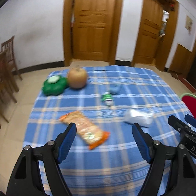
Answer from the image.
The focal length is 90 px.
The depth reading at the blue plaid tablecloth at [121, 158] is 14 centimetres.
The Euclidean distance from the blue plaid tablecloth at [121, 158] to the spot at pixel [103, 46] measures 189 centimetres.
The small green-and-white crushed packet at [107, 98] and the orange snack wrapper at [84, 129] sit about 10 centimetres from each other.
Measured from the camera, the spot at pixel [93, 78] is 33 centimetres away.
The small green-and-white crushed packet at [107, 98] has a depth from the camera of 24 centimetres.
